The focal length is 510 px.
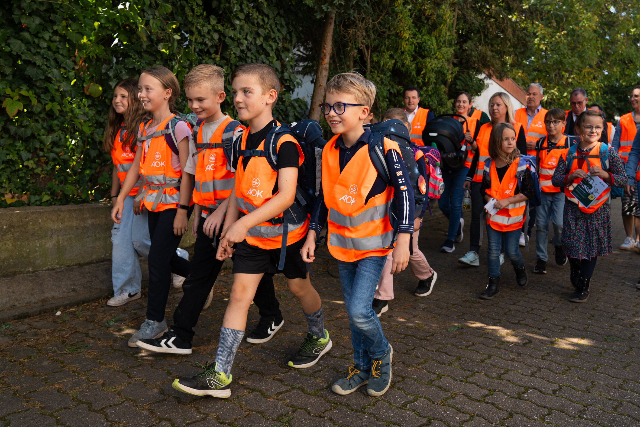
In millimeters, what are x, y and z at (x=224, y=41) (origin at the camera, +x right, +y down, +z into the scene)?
(-1150, -2070, 6109)

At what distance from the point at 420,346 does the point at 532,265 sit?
3683 millimetres

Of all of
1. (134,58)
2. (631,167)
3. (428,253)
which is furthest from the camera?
(428,253)

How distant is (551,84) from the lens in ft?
71.0

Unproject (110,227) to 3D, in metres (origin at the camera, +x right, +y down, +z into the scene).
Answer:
(-2.13, 0.14, 5.17)

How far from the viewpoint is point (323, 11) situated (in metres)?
6.86

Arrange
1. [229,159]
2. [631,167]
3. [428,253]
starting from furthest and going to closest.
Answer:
[428,253] > [631,167] > [229,159]

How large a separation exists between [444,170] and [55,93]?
5.04 meters

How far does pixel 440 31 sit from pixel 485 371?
8.23 meters

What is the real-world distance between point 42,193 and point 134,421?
2.98 metres

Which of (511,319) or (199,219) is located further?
(511,319)

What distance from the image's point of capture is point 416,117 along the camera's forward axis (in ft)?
22.9

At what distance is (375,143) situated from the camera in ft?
9.73

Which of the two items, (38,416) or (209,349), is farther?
(209,349)

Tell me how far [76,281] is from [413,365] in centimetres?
327

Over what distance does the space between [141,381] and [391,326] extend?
2.14 meters

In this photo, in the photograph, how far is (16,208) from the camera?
15.2ft

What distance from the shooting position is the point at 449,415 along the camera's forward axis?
9.73 feet

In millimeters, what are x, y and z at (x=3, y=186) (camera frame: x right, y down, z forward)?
(-2886, -244, 4633)

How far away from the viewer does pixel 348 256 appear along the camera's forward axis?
310 centimetres

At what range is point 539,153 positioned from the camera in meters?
7.18

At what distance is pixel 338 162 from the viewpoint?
10.2 feet
